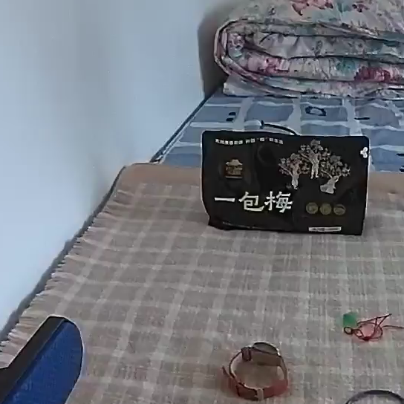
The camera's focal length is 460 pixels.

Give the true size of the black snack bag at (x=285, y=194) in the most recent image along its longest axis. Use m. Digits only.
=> 0.237
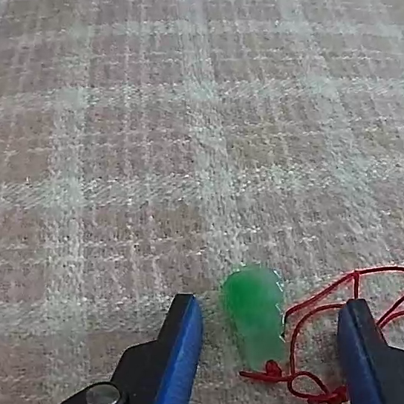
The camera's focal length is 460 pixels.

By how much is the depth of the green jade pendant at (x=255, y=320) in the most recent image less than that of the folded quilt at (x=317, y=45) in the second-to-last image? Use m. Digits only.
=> 1.227
